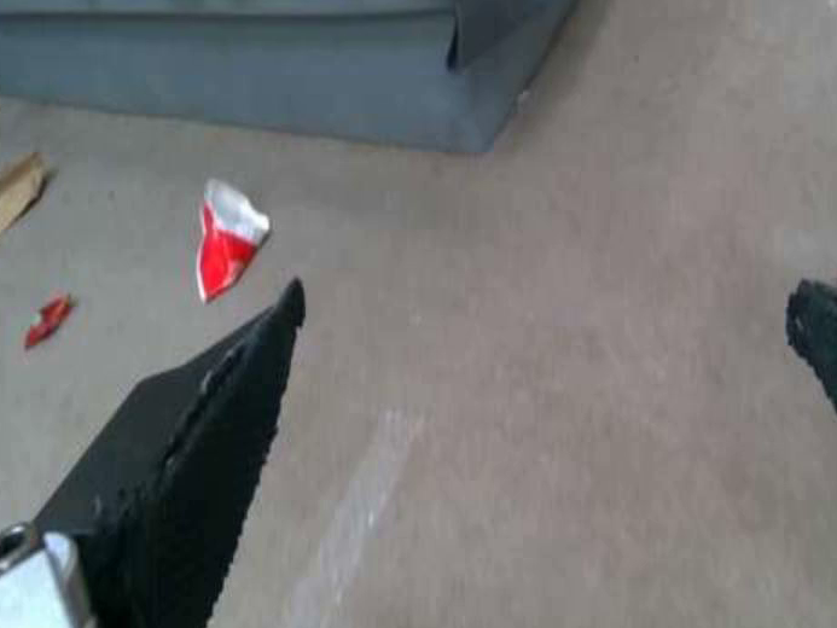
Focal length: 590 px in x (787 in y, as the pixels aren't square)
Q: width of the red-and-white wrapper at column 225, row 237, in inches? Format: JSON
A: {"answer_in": 3.5}
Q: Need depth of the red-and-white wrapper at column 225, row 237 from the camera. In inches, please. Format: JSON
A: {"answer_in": 32.7}
